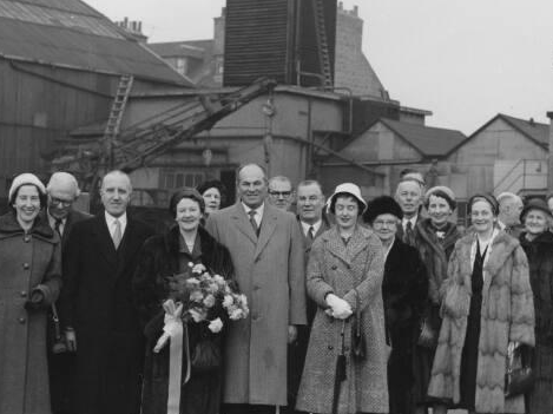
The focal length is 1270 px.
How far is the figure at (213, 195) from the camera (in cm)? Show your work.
Edge pixels: (207, 180), (217, 210)
True size ≈ 26.4 cm
Apparent size = sqrt((217 - 207)^2 + (210 - 180)^2) = 32 px
Depth = focal length * true size / apparent size = 1270 * 26.4 / 32 = 1047.8 cm
